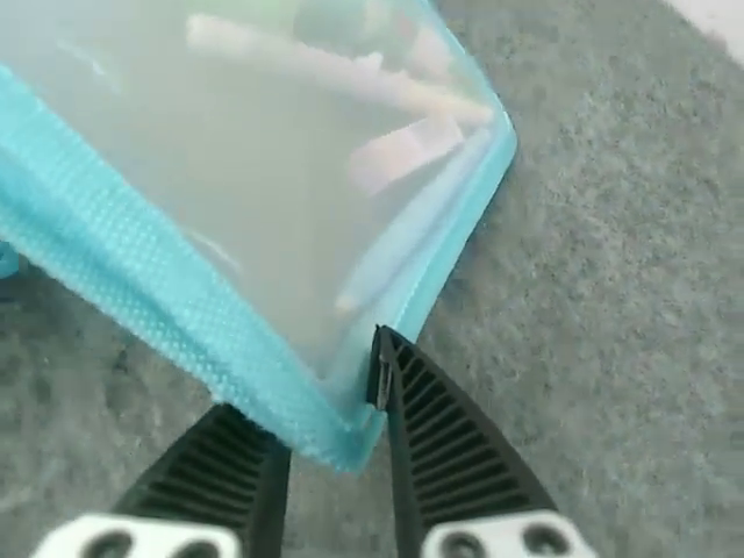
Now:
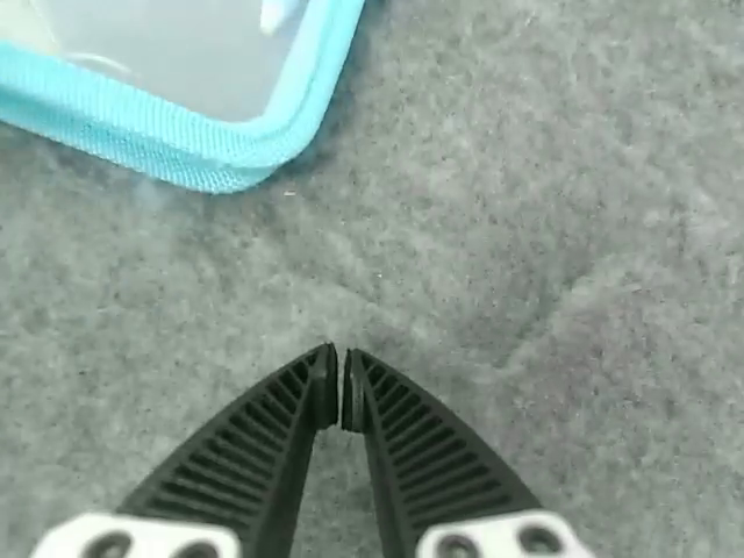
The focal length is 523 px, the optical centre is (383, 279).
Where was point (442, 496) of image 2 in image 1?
on the gripper
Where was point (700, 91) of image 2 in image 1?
[693, 521]
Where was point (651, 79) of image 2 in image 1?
[653, 505]
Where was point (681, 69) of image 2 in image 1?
[681, 497]
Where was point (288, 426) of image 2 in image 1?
on the gripper
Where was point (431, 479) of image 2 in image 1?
on the gripper
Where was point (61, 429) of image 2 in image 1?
out of view
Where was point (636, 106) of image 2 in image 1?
[635, 530]
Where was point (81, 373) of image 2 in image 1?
out of view
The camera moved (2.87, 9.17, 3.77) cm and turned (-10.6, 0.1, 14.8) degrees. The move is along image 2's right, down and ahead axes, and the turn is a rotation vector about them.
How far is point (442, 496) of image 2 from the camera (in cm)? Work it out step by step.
Match in image 1: it moves with the camera, so can't triangulate
Depth ≈ 8.3 cm
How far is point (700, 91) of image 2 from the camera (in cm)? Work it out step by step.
Match in image 1: (693, 521)
Lens distortion: small
Without the rotation = (693, 521) rotated by (10.6, -0.1, -14.8) degrees = (713, 332)
Disparity in y = 332 − 91 = 241 px
Pixels from centre = 332 − 279 = 53 px
Depth = (focal length × move down − pixels from centre × move ahead) / disparity = (523 × 9.17 − 53 × 3.77) / 241 = (4795.91 − 199.81) / 241 = 4596.1 / 241 = 19.1 cm
